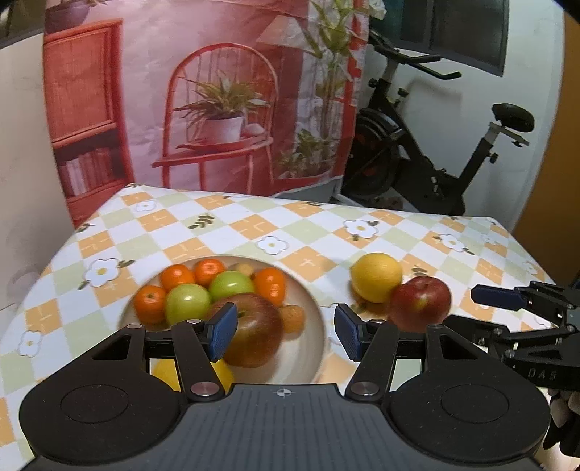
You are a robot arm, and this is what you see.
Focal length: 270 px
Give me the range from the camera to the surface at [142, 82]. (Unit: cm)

53.8

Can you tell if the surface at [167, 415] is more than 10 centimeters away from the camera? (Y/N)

N.

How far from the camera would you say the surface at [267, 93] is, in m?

0.826

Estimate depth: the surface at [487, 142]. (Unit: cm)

84.0

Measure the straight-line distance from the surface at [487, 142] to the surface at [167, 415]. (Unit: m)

1.271

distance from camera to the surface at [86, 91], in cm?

44.3

